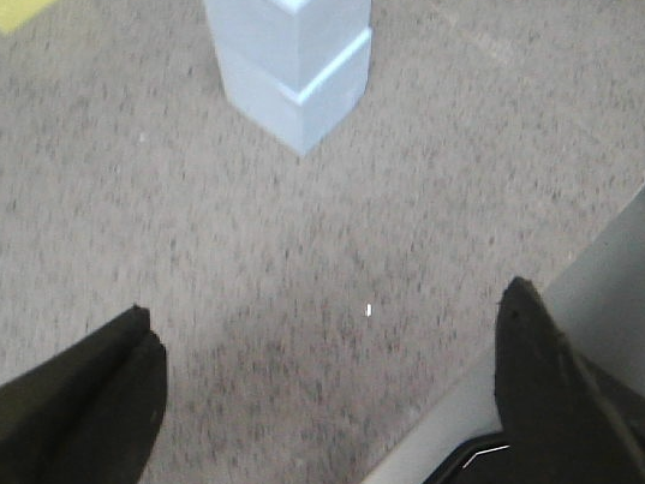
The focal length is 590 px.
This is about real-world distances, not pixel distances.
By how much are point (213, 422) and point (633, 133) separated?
0.966ft

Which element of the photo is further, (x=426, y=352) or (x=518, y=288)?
(x=426, y=352)

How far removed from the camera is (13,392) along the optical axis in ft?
0.252

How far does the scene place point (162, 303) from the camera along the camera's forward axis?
312 millimetres

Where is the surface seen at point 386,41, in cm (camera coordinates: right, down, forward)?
(4.1, -13.0, 37.9)

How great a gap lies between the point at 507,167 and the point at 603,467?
0.289m

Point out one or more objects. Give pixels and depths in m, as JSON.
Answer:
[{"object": "speckled grey table", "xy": [356, 239], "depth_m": 0.327}]

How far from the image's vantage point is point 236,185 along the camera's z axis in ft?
1.107

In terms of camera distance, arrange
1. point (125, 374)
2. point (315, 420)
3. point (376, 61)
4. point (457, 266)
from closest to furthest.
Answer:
point (125, 374) < point (315, 420) < point (457, 266) < point (376, 61)

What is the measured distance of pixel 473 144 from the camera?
35.1cm

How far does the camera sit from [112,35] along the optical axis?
0.375m

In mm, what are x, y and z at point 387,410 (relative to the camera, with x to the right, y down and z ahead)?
(32, 83, 294)

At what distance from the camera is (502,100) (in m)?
0.363

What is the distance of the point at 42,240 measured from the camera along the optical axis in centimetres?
32.3

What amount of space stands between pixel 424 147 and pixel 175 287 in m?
0.164

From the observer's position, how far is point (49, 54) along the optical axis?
368 millimetres

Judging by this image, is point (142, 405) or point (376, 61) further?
point (376, 61)

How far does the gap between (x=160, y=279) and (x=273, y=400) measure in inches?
3.45
